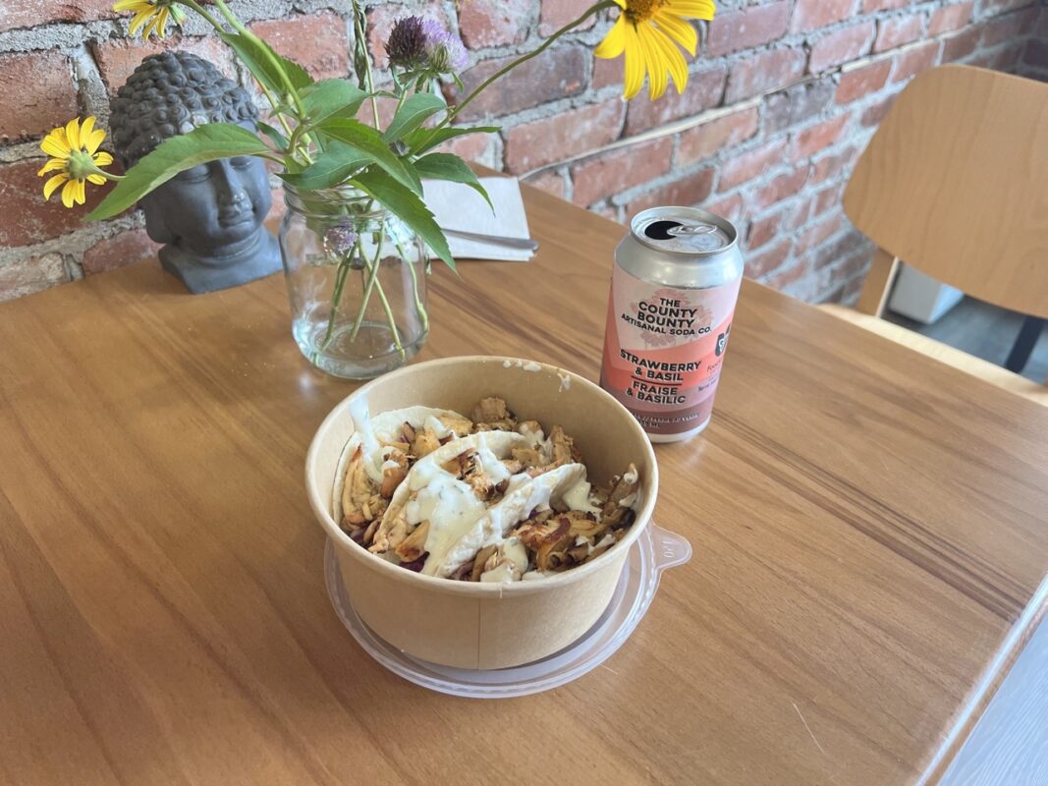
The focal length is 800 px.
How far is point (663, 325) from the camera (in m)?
0.475
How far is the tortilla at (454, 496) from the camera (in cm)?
39.4
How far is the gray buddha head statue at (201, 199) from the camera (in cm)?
60.0
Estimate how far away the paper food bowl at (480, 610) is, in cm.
37.9
